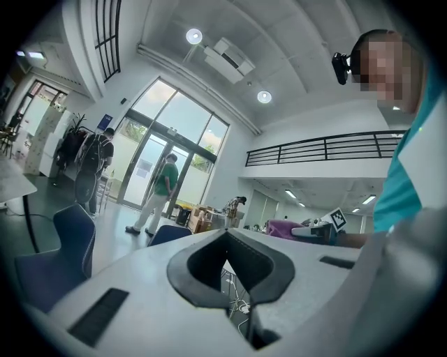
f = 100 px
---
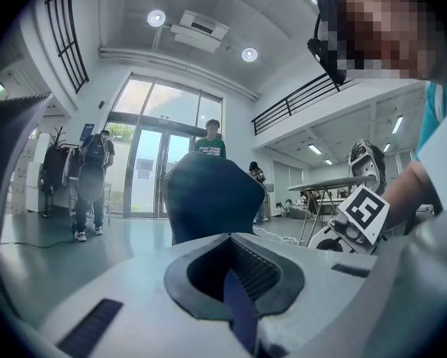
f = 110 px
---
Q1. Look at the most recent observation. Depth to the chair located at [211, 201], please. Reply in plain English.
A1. The estimated depth of the chair located at [211, 201] from the camera is 42 centimeters.

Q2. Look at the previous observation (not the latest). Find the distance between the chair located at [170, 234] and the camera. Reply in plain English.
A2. The chair located at [170, 234] lies at roughly 73 centimeters from the camera.

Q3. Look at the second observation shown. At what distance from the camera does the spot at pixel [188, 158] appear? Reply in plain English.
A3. The image puts the spot at pixel [188, 158] at a depth of 44 centimeters.

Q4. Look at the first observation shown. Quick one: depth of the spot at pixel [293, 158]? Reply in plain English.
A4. The camera is separated from the spot at pixel [293, 158] by 301 centimeters.

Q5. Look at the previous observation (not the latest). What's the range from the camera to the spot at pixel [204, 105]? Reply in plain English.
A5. The image puts the spot at pixel [204, 105] at a depth of 371 centimeters.

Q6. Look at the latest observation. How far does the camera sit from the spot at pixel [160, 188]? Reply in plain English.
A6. The spot at pixel [160, 188] is at a depth of 273 centimeters.

